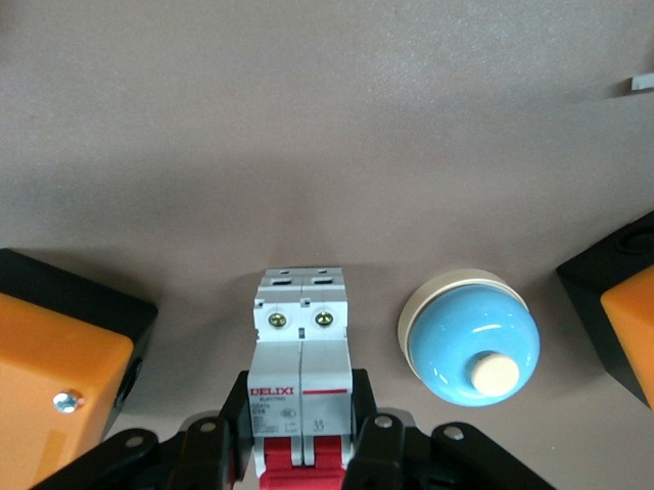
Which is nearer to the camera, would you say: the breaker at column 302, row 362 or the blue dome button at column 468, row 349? the breaker
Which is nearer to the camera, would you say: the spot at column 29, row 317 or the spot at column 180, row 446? the spot at column 180, row 446
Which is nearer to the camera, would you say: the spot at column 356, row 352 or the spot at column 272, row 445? the spot at column 272, row 445
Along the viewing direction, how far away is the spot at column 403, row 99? 168 mm
